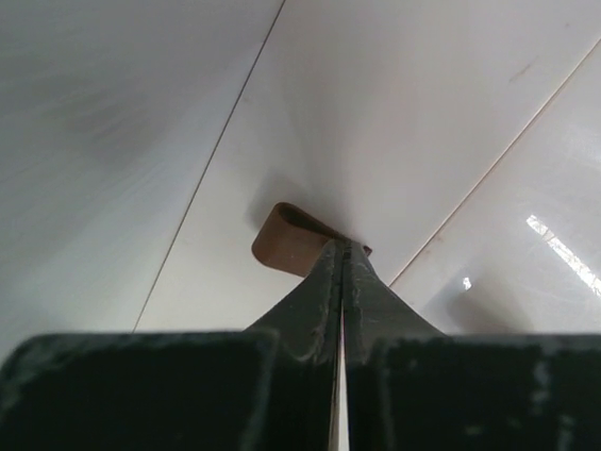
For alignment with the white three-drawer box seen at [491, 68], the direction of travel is right.
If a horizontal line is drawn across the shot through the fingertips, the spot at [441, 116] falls above it.
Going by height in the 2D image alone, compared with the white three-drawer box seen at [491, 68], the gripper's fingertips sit lower.
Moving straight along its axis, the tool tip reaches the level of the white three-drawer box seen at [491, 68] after 1.0 inches.
